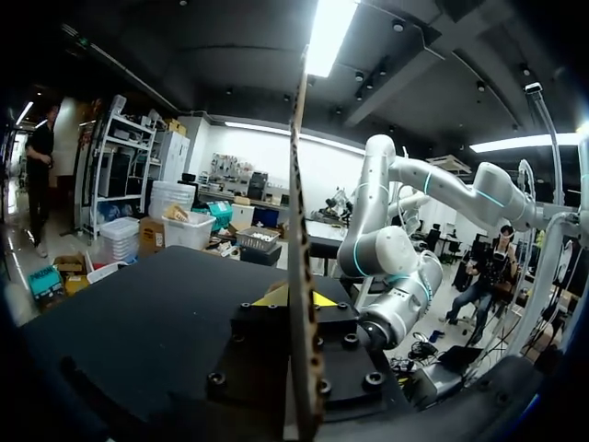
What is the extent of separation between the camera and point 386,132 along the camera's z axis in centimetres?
450.5

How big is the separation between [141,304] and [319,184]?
16.319ft

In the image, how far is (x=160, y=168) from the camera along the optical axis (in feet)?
10.274

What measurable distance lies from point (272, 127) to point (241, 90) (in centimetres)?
128.0

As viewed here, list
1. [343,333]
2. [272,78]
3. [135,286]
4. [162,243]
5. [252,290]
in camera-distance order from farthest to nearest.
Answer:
[272,78] → [162,243] → [252,290] → [135,286] → [343,333]

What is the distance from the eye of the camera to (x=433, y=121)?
3.125 meters

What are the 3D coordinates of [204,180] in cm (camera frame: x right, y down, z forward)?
(-233.8, -92.9, 453.9)

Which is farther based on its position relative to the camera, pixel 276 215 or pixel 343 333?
pixel 276 215

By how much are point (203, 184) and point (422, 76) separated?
515.5cm

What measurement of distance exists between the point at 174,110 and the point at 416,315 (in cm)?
560.5

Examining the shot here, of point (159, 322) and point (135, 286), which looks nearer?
point (159, 322)

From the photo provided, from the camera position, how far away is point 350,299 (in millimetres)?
549

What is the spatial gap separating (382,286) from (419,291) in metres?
1.690

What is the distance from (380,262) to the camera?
34.4cm

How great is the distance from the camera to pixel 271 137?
4873 mm

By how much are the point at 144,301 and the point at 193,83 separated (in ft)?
16.574

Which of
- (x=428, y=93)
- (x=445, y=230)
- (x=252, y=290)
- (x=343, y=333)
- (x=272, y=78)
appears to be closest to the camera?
(x=343, y=333)

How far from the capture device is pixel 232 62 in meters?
2.655

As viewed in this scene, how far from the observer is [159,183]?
1.549m

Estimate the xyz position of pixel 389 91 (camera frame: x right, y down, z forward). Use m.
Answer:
(1.481, -1.972, 2.349)

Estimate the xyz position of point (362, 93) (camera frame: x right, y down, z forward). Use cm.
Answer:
(125.2, -232.8, 300.0)

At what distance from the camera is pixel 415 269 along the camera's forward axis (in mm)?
331

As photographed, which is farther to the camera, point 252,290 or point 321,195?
point 321,195
